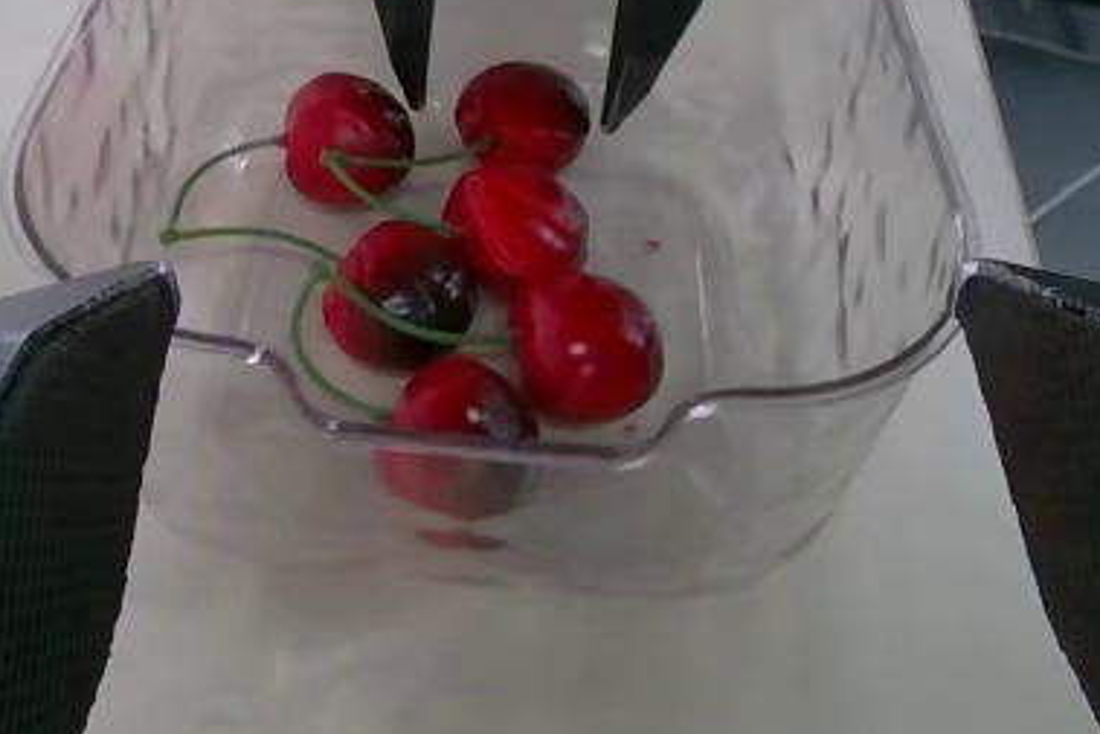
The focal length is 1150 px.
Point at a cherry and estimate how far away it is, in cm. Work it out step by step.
Location: (587, 343)
Opposite edges: (569, 274), (606, 420)
Span in pixels = √((606 - 569)² + (420 - 274)²) = 151 px
Actual span ≈ 2.9 cm
Distance from the camera = focal length · actual span / span in pixels = 1150 · 2.9 / 151 = 22.1 cm
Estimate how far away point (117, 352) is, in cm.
8.5
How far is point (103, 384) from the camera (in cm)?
8.2
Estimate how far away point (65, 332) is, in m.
0.078
